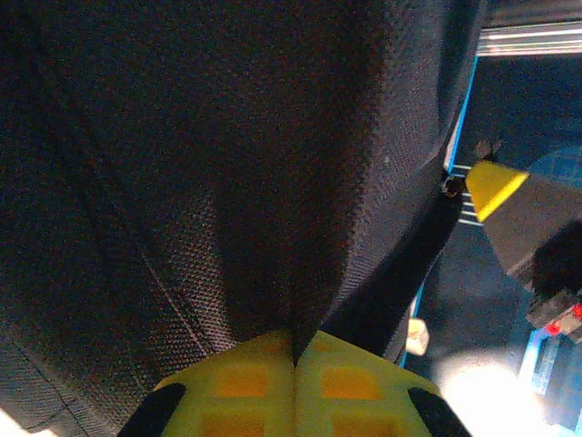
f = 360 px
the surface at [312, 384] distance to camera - 6.3 cm
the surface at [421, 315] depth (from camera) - 77.2 cm
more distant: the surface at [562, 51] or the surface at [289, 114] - The surface at [562, 51]
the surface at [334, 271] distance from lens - 8.1 cm
